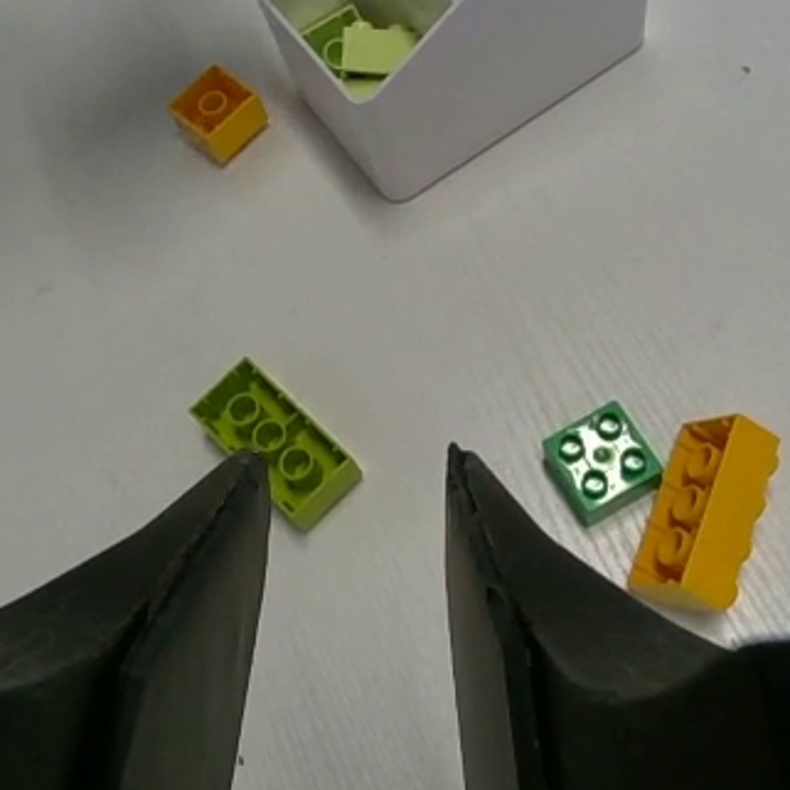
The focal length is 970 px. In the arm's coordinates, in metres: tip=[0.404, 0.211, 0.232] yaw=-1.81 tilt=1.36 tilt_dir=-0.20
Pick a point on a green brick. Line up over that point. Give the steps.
Green brick: pixel (601, 461)
Spot straight below the gripper: (472, 688)
Offset right in the picture ≈ 0.050 m
Offset up in the picture ≈ 0.074 m
Picture right, in the arm's axes = (cos(yaw), sin(yaw)) = (cos(-1.81), sin(-1.81)) = (-0.237, -0.972)
Picture up, in the arm's axes = (-sin(yaw), cos(yaw)) = (0.972, -0.237)
Move = offset right × picture right + offset up × picture up = 0.050 × (-0.237, -0.972) + 0.074 × (0.972, -0.237) = (0.060, -0.066) m
Goal = tip + move = (0.404, 0.211) + (0.060, -0.066) = (0.464, 0.145) m
Distance to move = √(0.060² + (-0.066)²) = 0.089 m
Already lined up (within 0.02 m)? 0.089 ≥ 0.02, so no
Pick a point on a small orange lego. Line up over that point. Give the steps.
Small orange lego: pixel (217, 111)
Spot straight below the gripper: (472, 688)
Offset right in the picture ≈ -0.107 m
Offset up in the picture ≈ 0.249 m
Picture right, in the arm's axes = (cos(yaw), sin(yaw)) = (cos(-1.81), sin(-1.81)) = (-0.237, -0.972)
Picture up, in the arm's axes = (-sin(yaw), cos(yaw)) = (0.972, -0.237)
Move = offset right × picture right + offset up × picture up = -0.107 × (-0.237, -0.972) + 0.249 × (0.972, -0.237) = (0.267, 0.045) m
Goal = tip + move = (0.404, 0.211) + (0.267, 0.045) = (0.671, 0.256) m
Distance to move = √(0.267² + 0.045²) = 0.271 m
Already lined up (within 0.02 m)? 0.271 ≥ 0.02, so no
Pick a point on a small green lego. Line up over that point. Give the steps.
Small green lego: pixel (244, 414)
Spot straight below the gripper: (472, 688)
Offset right in the picture ≈ -0.087 m
Offset up in the picture ≈ 0.102 m
Picture right, in the arm's axes = (cos(yaw), sin(yaw)) = (cos(-1.81), sin(-1.81)) = (-0.237, -0.972)
Picture up, in the arm's axes = (-sin(yaw), cos(yaw)) = (0.972, -0.237)
Move = offset right × picture right + offset up × picture up = -0.087 × (-0.237, -0.972) + 0.102 × (0.972, -0.237) = (0.120, 0.060) m
Goal = tip + move = (0.404, 0.211) + (0.120, 0.060) = (0.524, 0.271) m
Distance to move = √(0.120² + 0.060²) = 0.134 m
Already lined up (within 0.02 m)? 0.134 ≥ 0.02, so no
